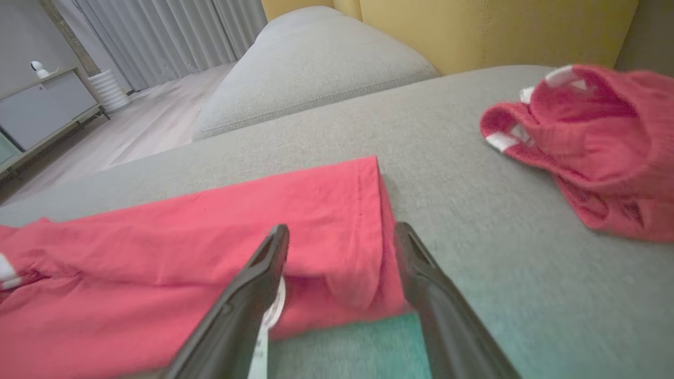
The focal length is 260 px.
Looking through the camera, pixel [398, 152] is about nine inches away.
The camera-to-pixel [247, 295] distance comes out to three inches.
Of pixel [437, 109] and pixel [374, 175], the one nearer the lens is pixel [374, 175].
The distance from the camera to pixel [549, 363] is four inches.
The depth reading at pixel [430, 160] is eight inches.
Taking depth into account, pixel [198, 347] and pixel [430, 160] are eight inches apart.
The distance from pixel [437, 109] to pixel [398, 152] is four inches.
